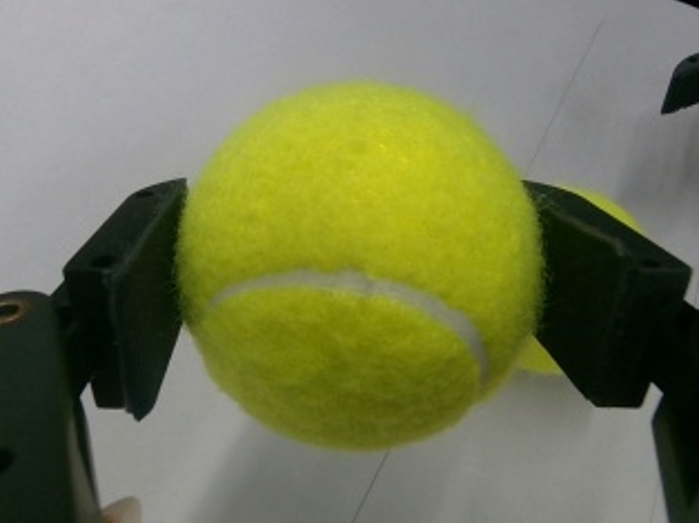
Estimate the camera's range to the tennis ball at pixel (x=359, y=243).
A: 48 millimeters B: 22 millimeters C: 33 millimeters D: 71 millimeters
D
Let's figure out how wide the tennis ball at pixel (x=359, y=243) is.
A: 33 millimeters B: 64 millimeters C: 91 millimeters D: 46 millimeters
B
